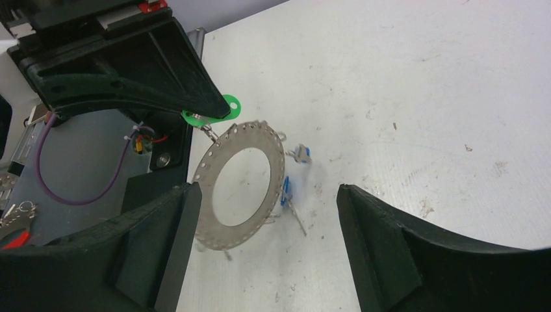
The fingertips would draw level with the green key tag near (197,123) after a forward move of 0.078 m.
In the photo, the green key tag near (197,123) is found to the left of the gripper.
